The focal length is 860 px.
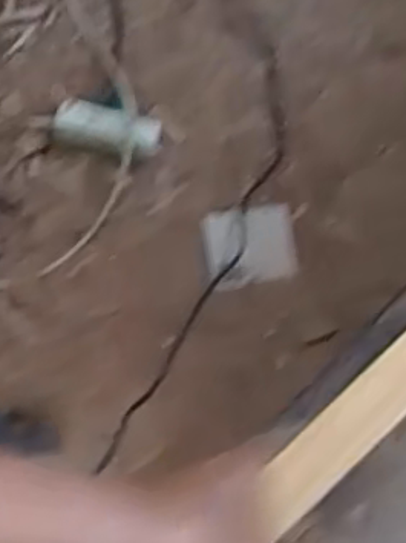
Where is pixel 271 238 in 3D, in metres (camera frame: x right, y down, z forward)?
(0.108, -0.052, 1.354)

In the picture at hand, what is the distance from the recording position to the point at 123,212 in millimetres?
1355

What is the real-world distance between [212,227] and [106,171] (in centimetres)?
19.1

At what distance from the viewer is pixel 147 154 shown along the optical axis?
136.9 centimetres

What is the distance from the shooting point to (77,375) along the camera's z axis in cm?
128.6

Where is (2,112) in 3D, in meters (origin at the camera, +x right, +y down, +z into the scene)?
(-0.313, -0.247, 1.344)

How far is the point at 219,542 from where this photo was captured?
18.61 inches

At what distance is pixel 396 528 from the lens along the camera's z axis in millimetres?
642

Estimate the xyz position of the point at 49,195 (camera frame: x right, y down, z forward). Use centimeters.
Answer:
(-23.8, -11.8, 134.0)

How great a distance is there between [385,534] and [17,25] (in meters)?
1.087

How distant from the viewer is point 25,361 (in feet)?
4.248

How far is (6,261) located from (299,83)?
1.821ft

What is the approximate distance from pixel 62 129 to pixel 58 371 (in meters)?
0.375

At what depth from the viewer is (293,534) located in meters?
0.645

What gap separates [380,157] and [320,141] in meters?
0.100

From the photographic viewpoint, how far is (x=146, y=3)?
143.9 cm

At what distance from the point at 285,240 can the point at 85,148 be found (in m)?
0.348

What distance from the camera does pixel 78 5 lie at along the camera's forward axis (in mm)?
1438
